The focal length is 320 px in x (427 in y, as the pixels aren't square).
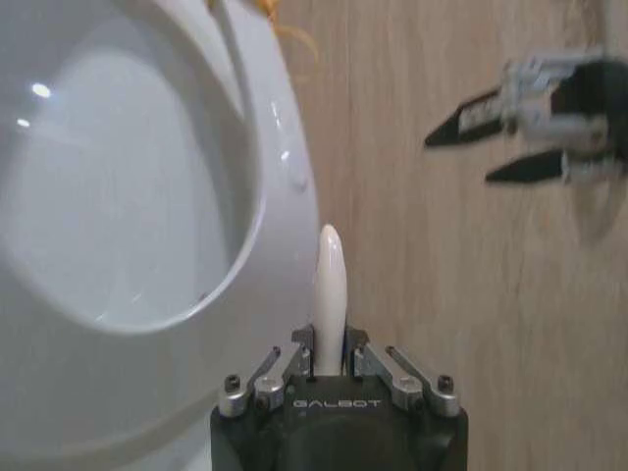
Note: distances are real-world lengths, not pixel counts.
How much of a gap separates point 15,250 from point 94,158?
8.4 cm

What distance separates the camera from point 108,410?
0.716ft

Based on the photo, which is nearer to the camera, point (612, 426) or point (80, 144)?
point (80, 144)

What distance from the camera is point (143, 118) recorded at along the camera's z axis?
1.067 feet

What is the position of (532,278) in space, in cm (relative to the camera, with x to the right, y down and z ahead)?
(32.3, 4.6, 47.5)

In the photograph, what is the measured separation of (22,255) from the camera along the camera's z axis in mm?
232

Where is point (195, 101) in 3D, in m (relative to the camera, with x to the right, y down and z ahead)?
(-0.140, -0.116, 0.361)

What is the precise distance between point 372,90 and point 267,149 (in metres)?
0.46

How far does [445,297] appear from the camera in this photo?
547 millimetres

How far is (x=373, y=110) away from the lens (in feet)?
2.26

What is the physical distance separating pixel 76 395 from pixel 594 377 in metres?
0.57

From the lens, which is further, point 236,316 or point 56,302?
point 236,316

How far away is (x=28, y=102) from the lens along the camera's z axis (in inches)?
9.96

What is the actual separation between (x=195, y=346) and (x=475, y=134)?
23.9cm

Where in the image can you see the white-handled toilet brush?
[331,285]

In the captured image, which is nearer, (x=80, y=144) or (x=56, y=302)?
(x=56, y=302)

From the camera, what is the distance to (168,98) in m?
0.35

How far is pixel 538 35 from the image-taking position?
20.18 inches
